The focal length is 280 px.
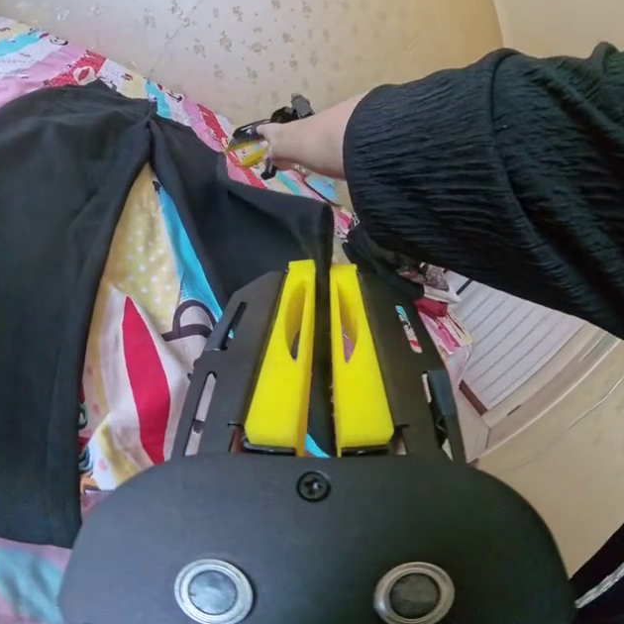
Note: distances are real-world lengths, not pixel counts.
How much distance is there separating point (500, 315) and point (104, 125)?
3.173 metres

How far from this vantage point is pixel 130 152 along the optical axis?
45.1cm

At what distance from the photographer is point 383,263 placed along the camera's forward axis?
3.667ft

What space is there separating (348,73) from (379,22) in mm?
488

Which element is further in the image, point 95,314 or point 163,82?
point 163,82

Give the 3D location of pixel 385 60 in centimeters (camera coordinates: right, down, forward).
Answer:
(57.2, -195.1, 159.6)

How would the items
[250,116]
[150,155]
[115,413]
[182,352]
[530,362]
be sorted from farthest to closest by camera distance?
[530,362] → [250,116] → [150,155] → [182,352] → [115,413]

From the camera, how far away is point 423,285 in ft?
4.200

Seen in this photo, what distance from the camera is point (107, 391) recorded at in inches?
9.02

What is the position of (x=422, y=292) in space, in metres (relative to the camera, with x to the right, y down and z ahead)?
(0.524, -0.083, 1.276)

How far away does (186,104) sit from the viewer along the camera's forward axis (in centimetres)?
121.3

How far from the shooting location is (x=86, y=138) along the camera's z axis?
387mm

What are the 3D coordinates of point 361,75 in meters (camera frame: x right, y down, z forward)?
(0.365, -1.794, 1.650)

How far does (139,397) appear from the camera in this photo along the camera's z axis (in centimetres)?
24.7

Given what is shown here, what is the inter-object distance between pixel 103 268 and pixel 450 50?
3.086m

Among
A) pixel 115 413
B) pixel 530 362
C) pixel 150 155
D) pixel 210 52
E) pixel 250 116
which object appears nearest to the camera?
pixel 115 413

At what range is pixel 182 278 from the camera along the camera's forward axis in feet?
1.353

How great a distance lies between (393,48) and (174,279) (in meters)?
2.426

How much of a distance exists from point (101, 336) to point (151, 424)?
0.356ft

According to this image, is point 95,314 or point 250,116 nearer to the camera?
point 95,314

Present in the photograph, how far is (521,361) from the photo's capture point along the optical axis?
2347 mm

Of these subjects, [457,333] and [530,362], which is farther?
[530,362]

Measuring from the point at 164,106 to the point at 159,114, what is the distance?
17.1 centimetres
